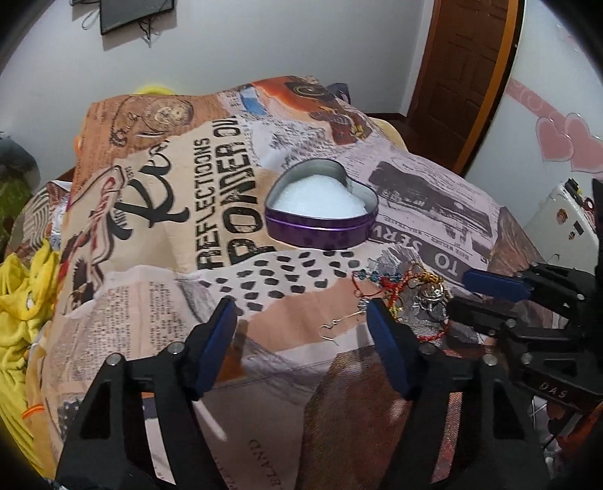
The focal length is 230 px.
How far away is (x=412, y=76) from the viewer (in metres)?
1.517

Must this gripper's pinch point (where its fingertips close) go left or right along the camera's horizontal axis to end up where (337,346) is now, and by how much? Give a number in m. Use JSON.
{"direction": "right", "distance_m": 0.024}

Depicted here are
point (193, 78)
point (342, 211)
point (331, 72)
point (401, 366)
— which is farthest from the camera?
point (331, 72)

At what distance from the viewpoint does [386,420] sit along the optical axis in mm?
104

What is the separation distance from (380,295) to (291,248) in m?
0.086

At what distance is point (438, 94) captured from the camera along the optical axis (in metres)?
1.387

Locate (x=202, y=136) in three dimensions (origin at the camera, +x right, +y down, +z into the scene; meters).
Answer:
(-0.144, -0.155, 0.288)

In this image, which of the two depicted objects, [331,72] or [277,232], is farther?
[331,72]

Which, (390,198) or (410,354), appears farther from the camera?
(390,198)

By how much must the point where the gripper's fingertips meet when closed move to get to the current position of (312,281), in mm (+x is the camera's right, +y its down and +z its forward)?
(8, -4, 49)

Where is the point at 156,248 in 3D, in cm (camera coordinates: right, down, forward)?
(-12.7, 0.5, 17.4)

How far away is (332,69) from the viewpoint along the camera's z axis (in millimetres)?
1283

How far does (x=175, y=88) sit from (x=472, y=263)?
4.760 ft

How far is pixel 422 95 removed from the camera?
5.060 ft

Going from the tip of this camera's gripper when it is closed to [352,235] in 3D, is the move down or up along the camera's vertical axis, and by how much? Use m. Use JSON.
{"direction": "up", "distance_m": 0.041}

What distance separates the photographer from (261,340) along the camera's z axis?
0.131 metres

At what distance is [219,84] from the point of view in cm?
105.3

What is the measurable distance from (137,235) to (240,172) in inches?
5.32

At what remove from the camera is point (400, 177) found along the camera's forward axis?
0.888 feet

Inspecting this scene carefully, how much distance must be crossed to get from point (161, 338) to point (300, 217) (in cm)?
13.5

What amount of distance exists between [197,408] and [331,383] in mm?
78

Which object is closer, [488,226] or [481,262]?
[481,262]

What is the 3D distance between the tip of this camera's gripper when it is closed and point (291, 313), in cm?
2.8

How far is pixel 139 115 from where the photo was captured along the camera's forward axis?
1.221 ft

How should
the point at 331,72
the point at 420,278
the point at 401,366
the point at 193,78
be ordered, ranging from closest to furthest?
the point at 401,366
the point at 420,278
the point at 193,78
the point at 331,72

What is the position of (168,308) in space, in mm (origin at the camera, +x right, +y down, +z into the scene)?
(-90, 44, 132)

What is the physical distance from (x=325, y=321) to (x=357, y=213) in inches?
3.91
